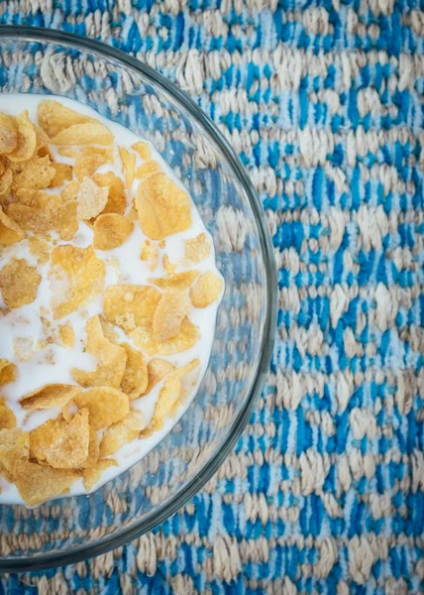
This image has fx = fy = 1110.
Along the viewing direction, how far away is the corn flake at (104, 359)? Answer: 36.3 centimetres
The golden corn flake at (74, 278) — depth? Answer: 36.5 centimetres
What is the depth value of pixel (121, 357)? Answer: 36.3 centimetres
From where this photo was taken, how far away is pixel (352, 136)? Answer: 39.8 centimetres
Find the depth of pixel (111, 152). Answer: 37.4 centimetres
